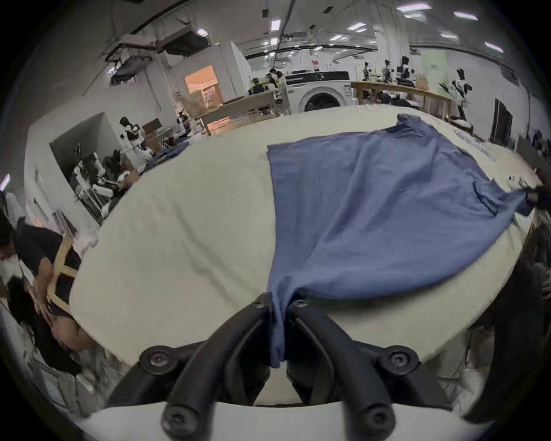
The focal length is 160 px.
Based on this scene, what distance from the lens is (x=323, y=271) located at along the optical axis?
13.8cm

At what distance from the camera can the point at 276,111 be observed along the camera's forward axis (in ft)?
4.900

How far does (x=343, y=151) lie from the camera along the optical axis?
34.0 cm

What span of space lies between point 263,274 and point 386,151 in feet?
1.280

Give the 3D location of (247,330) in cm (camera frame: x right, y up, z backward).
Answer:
(-1.5, -5.7, -7.2)

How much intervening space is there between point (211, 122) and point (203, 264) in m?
1.665

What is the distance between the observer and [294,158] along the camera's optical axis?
1.206ft

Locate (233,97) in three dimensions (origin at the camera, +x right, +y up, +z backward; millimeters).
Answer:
(-1508, 4433, -4651)

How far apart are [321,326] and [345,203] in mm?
197

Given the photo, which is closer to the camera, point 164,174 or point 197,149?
point 164,174

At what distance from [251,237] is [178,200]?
276mm

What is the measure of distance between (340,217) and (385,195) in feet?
0.301

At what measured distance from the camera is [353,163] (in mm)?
300

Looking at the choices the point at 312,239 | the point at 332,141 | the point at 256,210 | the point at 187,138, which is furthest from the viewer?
the point at 187,138

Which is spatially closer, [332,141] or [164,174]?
[332,141]

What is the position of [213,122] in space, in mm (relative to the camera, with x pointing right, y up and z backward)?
(-629, 998, -1385)

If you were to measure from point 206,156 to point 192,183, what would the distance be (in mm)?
236

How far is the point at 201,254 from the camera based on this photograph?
236 mm

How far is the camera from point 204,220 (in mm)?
295

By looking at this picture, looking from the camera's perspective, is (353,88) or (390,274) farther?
(353,88)

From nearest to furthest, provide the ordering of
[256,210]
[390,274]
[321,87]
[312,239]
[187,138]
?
[390,274] < [312,239] < [256,210] < [321,87] < [187,138]

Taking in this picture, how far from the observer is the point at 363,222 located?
0.669ft

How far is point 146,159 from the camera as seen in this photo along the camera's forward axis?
2.643m
